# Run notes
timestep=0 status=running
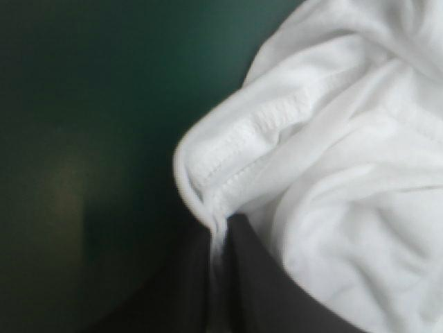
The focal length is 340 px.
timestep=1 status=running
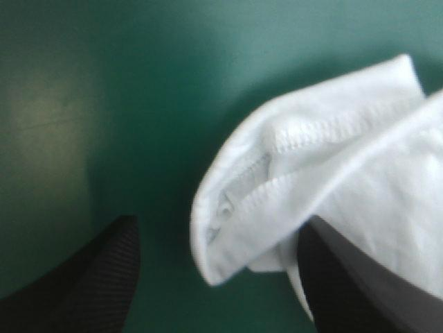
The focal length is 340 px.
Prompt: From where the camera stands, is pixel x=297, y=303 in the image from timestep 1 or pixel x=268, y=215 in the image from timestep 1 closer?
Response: Between pixel x=268, y=215 in the image from timestep 1 and pixel x=297, y=303 in the image from timestep 1, the nearer to the camera turns out to be pixel x=268, y=215 in the image from timestep 1.

